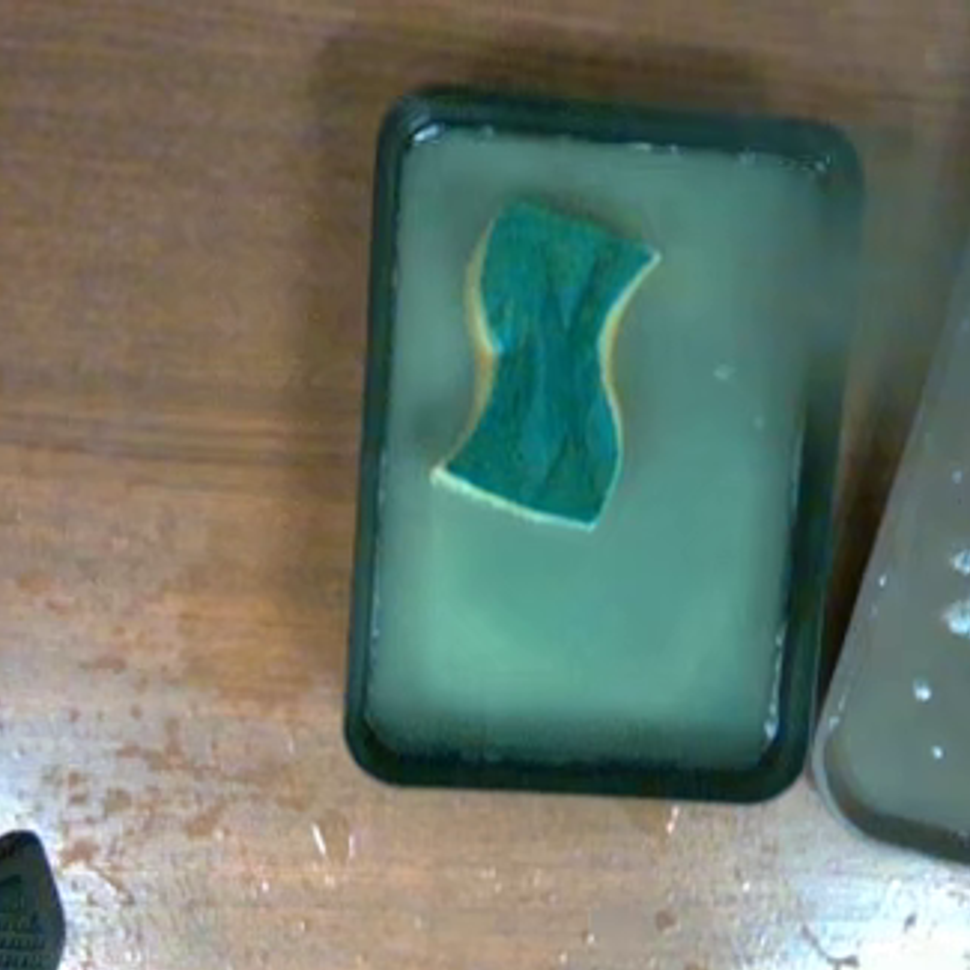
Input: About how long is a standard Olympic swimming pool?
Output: An Olympic swimming pool is 50 metres long.
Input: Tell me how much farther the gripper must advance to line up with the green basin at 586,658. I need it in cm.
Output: 28.4 cm
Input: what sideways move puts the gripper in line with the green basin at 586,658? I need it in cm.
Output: 1.6 cm right
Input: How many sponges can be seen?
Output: There is one sponge.
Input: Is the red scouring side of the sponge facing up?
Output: The scouring side is facing up, but it is green rather than red.
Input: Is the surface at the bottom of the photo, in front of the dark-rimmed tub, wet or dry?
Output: Wet, with drops on it
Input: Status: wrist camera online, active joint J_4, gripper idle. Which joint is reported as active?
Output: J_4
